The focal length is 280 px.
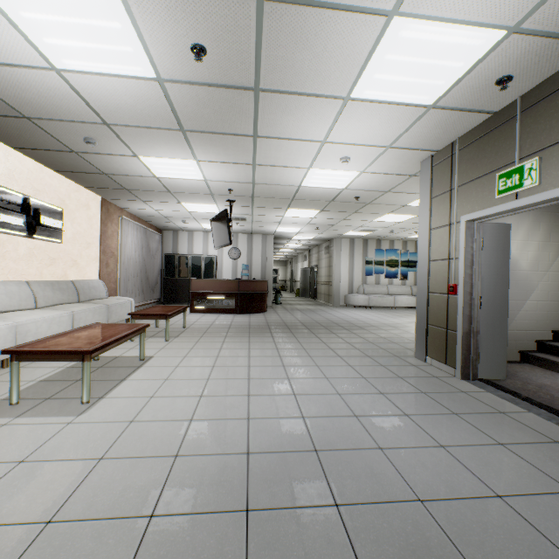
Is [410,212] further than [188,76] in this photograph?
Yes

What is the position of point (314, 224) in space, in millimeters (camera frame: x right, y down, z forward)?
(1295, -2031, 10234)

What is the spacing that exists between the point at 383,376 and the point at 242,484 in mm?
2565

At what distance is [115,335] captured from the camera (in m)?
3.32

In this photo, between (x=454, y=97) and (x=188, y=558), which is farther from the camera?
(x=454, y=97)

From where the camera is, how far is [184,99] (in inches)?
126

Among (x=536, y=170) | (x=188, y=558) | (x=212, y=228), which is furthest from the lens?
(x=212, y=228)

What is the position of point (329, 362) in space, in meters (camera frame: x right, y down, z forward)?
(0.77, 1.28, 4.28)

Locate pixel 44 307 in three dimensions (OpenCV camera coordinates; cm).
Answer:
(-424, 50, 504)

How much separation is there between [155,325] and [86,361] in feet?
15.0

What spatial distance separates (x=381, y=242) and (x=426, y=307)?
32.1 ft

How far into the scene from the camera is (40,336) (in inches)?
163

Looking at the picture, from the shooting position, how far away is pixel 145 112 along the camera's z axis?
3.48 meters

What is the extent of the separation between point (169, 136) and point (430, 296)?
4619mm

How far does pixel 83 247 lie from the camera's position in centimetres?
669

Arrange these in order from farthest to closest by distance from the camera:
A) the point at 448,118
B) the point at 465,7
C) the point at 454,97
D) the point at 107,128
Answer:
the point at 107,128
the point at 448,118
the point at 454,97
the point at 465,7

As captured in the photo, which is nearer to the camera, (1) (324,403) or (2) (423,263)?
(1) (324,403)

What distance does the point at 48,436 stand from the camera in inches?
85.1

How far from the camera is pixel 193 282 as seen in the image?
9375 millimetres

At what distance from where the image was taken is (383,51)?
2463 mm

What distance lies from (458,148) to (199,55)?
348 centimetres

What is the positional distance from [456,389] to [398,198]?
4.82 meters

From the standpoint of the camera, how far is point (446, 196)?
408 cm
